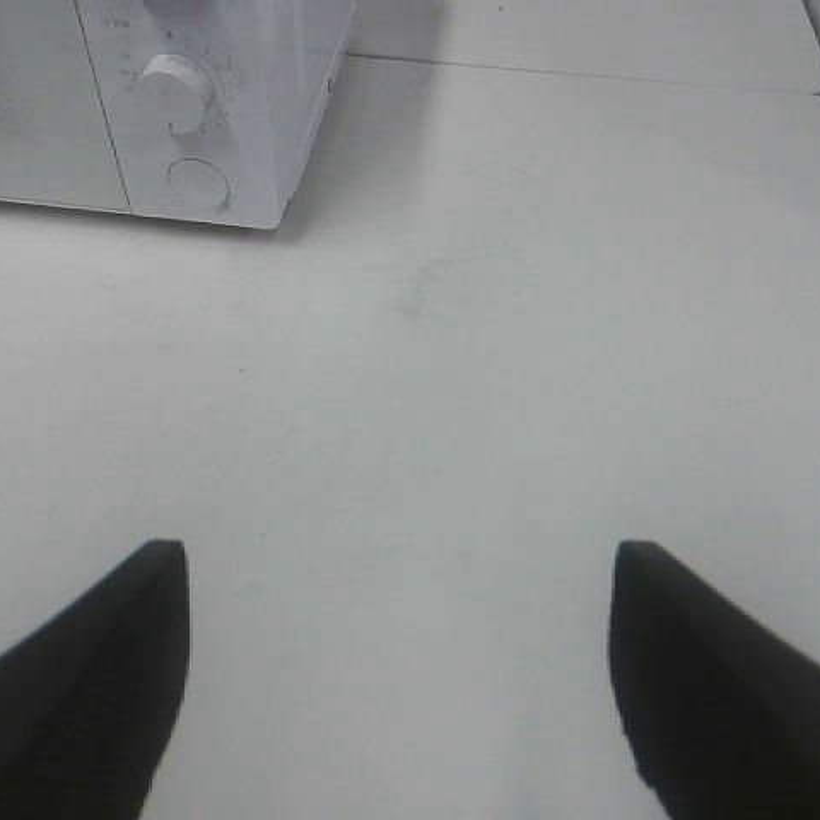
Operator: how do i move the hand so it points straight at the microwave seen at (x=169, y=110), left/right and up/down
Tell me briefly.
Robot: Adjust 4.5 in left and 1.7 in up.
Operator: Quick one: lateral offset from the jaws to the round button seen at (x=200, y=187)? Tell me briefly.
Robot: About 4.4 in left.
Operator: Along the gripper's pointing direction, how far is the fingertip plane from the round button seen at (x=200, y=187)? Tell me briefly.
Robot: 16.2 in or so.
